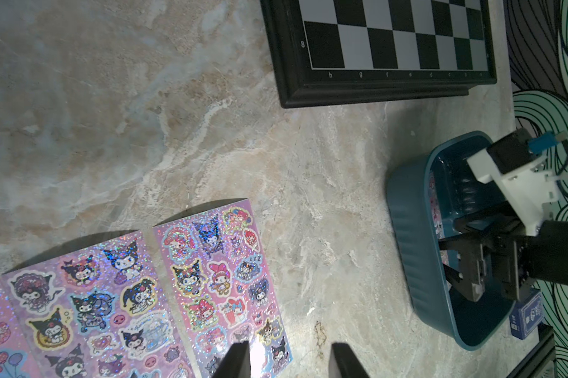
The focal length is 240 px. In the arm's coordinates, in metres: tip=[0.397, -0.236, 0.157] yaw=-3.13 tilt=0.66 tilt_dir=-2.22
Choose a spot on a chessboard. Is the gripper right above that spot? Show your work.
Chessboard: pixel (355, 49)
Spot straight below the gripper: (223, 280)
Error right in the image: about 0.124 m
Error up in the image: about 0.219 m
Image right, in the arm's axes = (cos(yaw), sin(yaw)) = (cos(-3.13), sin(-3.13)) = (-1.000, -0.012)
Image up, in the arm's axes = (-sin(yaw), cos(yaw)) = (0.012, -1.000)
Move = error right * image right + error up * image up = 0.124 * (-1.000, -0.012) + 0.219 * (0.012, -1.000) = (-0.121, -0.220) m
Target = tip + move = (0.397, -0.236) + (-0.121, -0.220) = (0.276, -0.456) m
Distance to move = sqrt((-0.121)^2 + (-0.220)^2) = 0.251 m
Lined up (within 0.02 m)? 0.251 >= 0.02, so no
